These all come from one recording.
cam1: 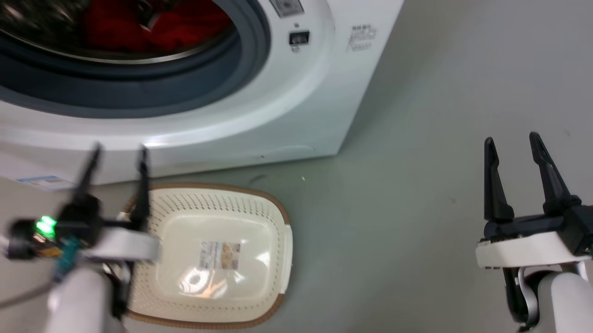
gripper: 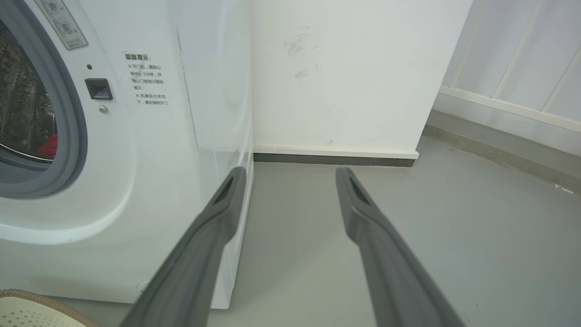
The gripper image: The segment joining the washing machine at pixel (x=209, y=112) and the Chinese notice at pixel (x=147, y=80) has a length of 91 millimetres.
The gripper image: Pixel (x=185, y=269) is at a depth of 65 millimetres.
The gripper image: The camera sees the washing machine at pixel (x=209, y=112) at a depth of 294 millimetres.
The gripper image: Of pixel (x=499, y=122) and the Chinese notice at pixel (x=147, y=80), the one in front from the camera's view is the Chinese notice at pixel (x=147, y=80).
